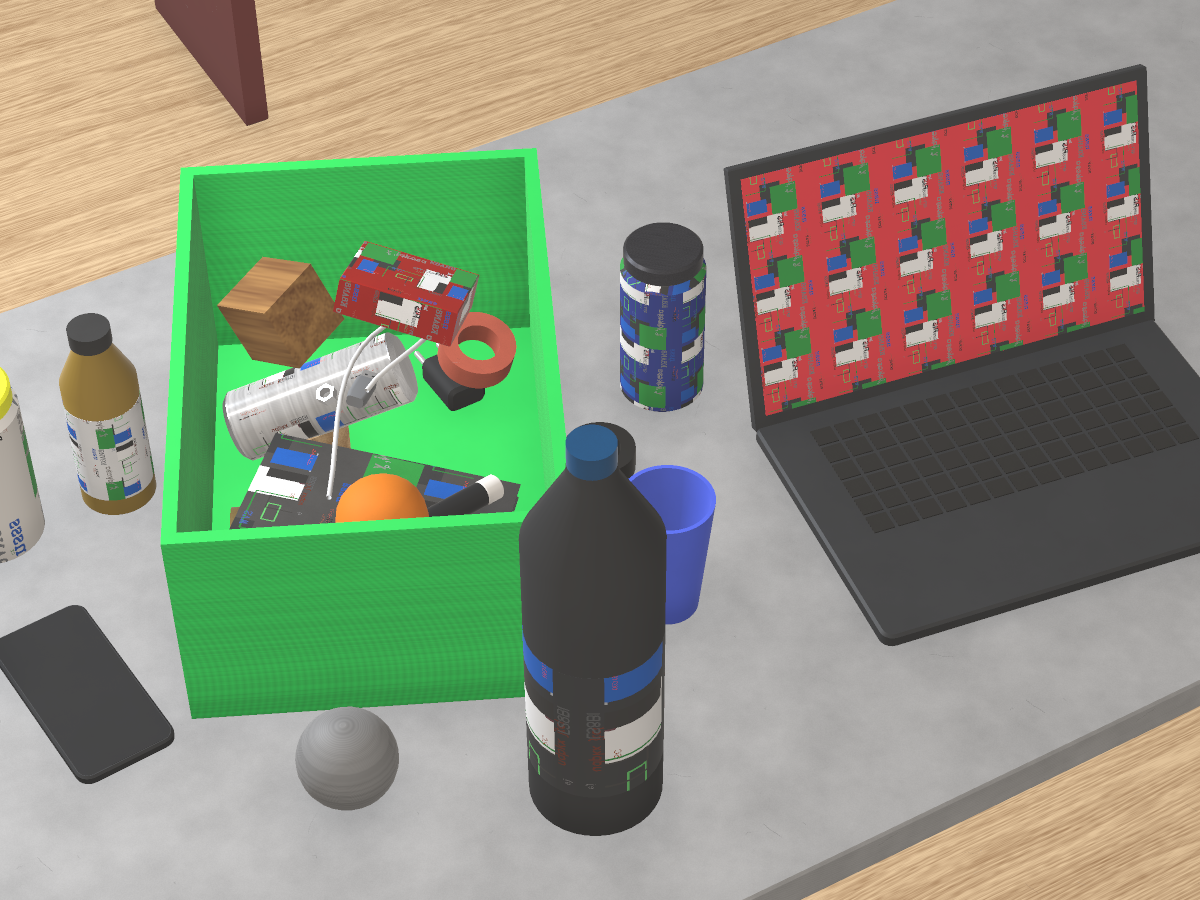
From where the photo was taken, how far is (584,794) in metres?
1.66

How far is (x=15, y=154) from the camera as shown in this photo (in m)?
3.28

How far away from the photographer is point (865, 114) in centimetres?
223.3

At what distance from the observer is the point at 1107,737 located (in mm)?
1762

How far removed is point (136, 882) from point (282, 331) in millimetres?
419

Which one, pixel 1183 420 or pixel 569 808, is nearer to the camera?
pixel 569 808

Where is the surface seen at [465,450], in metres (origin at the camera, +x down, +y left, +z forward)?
(0.000, 0.099, 1.941)

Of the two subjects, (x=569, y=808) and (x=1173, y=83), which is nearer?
(x=569, y=808)

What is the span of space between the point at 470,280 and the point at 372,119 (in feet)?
4.95

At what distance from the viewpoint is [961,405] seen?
1.96 meters

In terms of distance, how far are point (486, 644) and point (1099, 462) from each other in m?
0.49

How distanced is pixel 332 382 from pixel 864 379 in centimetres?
39.7

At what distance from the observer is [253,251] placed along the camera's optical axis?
196.3 centimetres

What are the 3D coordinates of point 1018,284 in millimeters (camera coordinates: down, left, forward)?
(-124, -314, 1971)

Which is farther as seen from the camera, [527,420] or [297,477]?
[527,420]

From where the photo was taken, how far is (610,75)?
3.39 m

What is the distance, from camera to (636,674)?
5.226 feet
